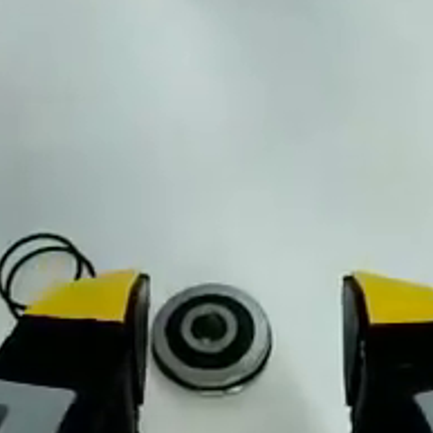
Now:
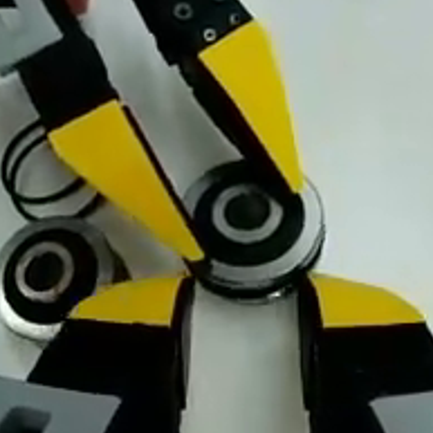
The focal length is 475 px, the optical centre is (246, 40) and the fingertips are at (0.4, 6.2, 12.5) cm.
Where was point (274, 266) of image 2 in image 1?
[231, 370]
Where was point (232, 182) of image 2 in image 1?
[198, 303]
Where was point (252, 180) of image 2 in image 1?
[215, 301]
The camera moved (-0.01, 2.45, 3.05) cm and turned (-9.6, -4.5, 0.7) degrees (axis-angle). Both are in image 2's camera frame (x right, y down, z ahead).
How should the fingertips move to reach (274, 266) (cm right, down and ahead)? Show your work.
Match in image 1: (231, 370)
Lens distortion: too large to triangulate
Depth by eye: about 11.5 cm
Right of the camera: about 0.7 cm
Down from the camera: about 5.9 cm
From the fingertips = (right, down, depth) - fingertips = (0.7, 5.9, 11.5) - (0.4, 6.2, 12.5) = (0.3, -0.3, -1.0) cm
Between the fingers? yes
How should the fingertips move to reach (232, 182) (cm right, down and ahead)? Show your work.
Match in image 1: (198, 303)
Lens distortion: too large to triangulate
Depth by eye: about 13.5 cm
Right of the camera: about -0.4 cm
Down from the camera: about 4.2 cm
From the fingertips = (right, down, depth) - fingertips = (-0.4, 4.2, 13.5) - (0.4, 6.2, 12.5) = (-0.8, -2.0, 1.0) cm
Between the fingers? no
